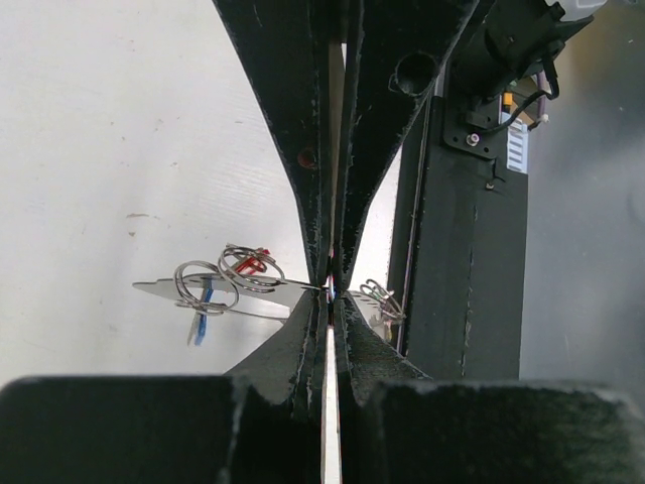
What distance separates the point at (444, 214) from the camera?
approx. 45.8 centimeters
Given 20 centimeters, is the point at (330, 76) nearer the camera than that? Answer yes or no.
yes
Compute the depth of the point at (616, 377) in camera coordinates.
approx. 47.3 centimeters
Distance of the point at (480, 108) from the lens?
approx. 49.1 centimeters
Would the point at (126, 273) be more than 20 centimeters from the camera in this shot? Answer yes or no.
yes
